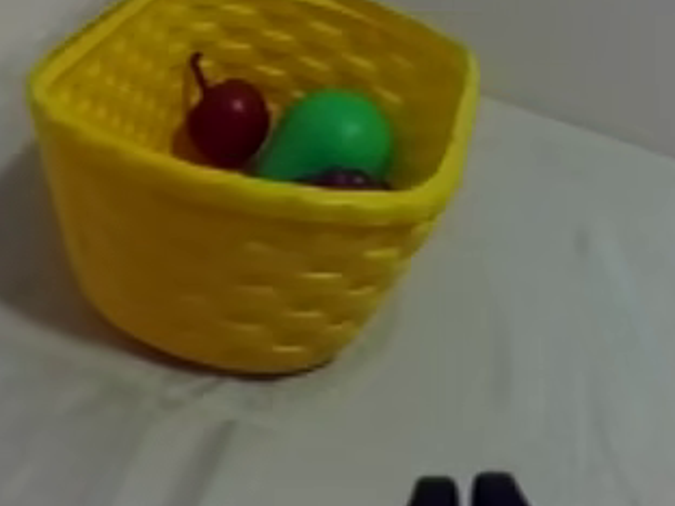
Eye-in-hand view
- small red fruit position in the image: (230,122)
- the spot at pixel (554,368) camera depth: 407 millimeters
